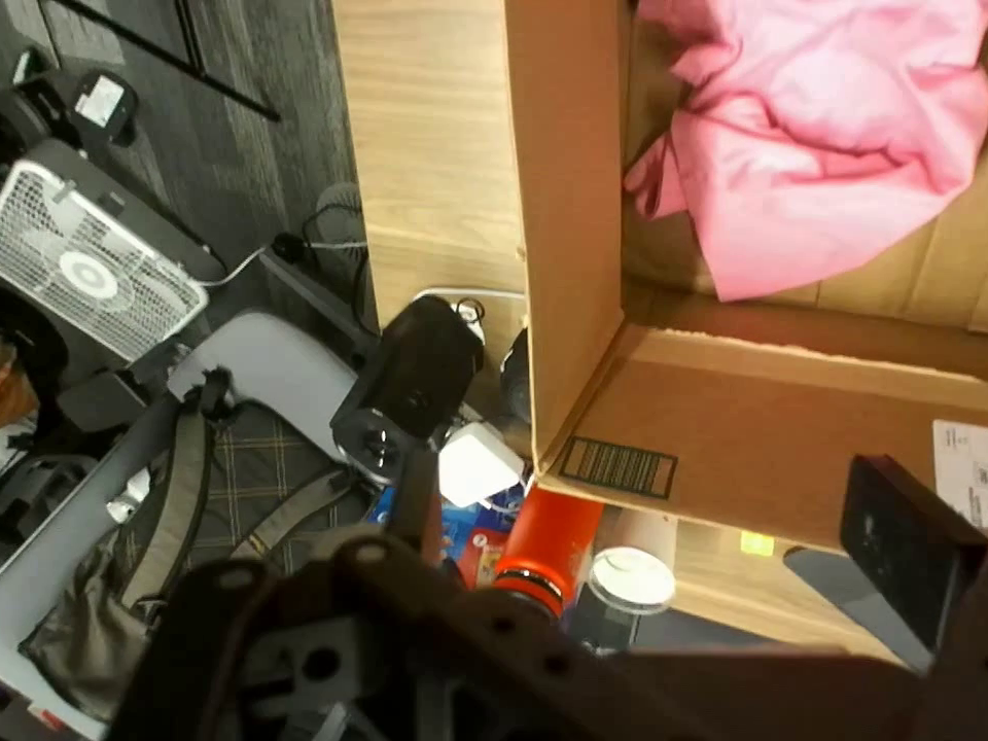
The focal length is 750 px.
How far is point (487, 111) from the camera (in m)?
0.656
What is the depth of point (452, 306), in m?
0.814
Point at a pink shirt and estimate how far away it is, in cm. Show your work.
Location: (828, 155)
Endpoints: (646, 150), (979, 150)
Apparent size = 979 − 646 = 333 px
Real size ≈ 22.8 cm
Depth = focal length × real size ÷ apparent size = 750 × 22.8 ÷ 333 = 51.4 cm
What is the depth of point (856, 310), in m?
0.629
